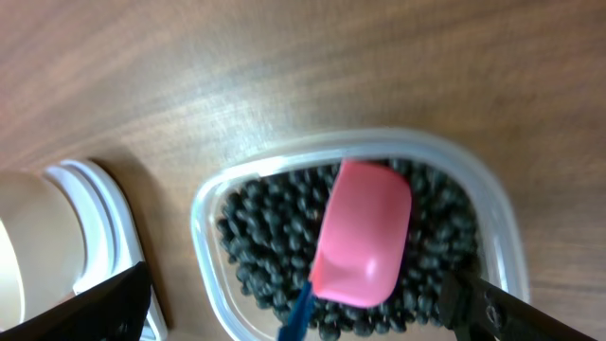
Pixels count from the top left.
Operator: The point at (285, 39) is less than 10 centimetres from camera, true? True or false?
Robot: false
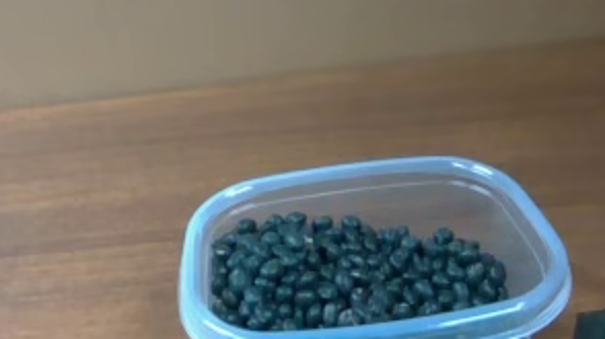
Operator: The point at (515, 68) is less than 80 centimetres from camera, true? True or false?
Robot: true
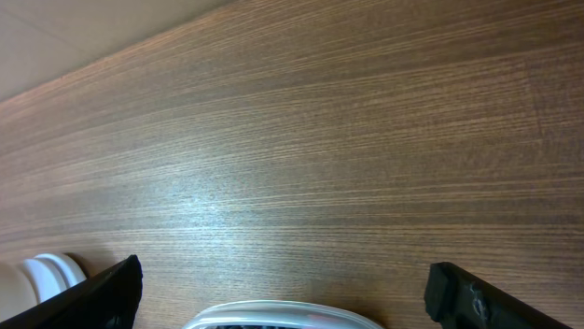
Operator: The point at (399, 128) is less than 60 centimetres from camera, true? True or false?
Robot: true
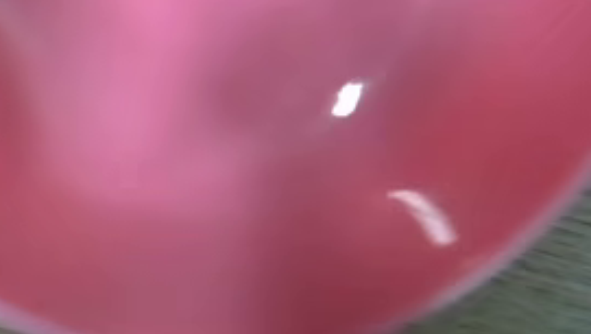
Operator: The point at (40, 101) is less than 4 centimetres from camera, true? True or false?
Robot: false
